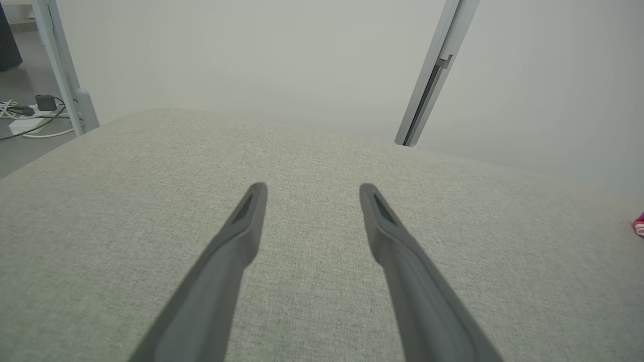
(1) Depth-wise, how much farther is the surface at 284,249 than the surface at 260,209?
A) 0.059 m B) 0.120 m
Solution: B) 0.120 m
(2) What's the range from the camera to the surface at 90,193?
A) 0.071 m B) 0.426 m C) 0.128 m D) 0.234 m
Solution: D) 0.234 m
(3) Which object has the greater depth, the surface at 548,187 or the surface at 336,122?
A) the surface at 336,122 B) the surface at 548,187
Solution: A) the surface at 336,122
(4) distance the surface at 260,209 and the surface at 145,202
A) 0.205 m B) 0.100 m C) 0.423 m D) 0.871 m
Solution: A) 0.205 m
